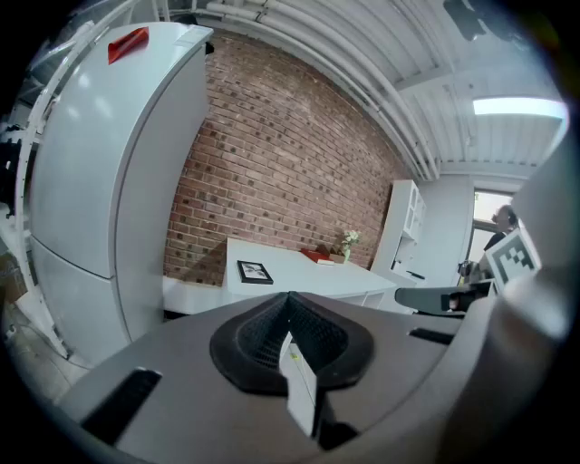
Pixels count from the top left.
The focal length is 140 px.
The estimated depth of point [303, 187] from the camera is 103.8 cm.
The camera sees point [304, 231] at a depth of 111.9 cm.
The distance from the camera to point [177, 189] comes out to 69.0 cm.
Comparing point [174, 168] with point [169, 250], the nearer to the camera is point [174, 168].
